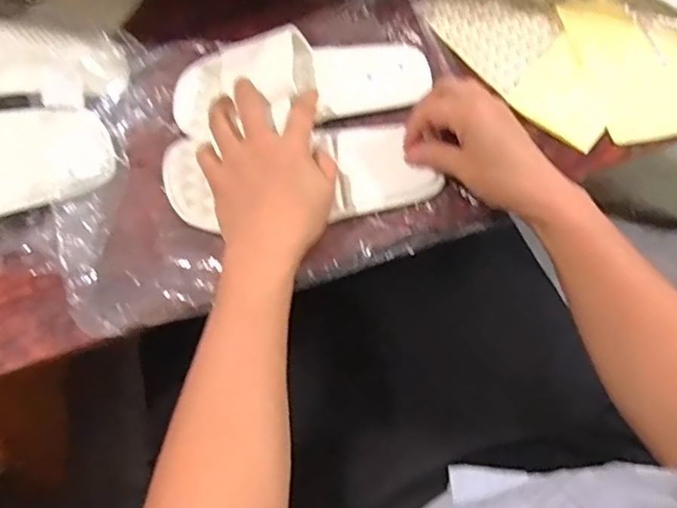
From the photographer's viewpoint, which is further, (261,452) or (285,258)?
(285,258)

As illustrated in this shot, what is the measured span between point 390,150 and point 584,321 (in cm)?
20.9

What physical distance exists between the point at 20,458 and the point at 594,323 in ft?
2.73

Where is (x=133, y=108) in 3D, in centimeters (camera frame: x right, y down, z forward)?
(-18.4, -13.1, 53.4)

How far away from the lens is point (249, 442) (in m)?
0.36

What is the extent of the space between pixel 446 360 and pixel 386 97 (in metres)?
0.25

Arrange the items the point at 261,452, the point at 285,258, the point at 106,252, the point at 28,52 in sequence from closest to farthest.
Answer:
the point at 261,452
the point at 285,258
the point at 106,252
the point at 28,52

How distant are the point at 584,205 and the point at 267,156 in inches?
9.49

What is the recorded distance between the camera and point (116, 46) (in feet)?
1.84

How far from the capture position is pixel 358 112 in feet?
1.77

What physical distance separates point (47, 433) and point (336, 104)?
2.323 ft

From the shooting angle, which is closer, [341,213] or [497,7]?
[341,213]

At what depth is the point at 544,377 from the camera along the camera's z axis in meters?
0.52

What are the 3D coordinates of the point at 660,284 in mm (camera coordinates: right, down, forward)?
(231, 22, 429)

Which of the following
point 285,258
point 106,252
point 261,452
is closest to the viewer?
point 261,452

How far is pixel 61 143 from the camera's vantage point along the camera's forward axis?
510 mm

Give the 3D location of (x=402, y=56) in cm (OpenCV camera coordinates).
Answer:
(6.1, -18.7, 56.4)

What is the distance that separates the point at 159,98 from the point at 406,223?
0.836 ft

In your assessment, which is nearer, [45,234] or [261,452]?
[261,452]

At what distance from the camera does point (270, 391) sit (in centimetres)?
39.3

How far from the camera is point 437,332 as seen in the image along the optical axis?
554mm

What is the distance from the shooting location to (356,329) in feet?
1.84

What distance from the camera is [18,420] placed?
2.903 feet
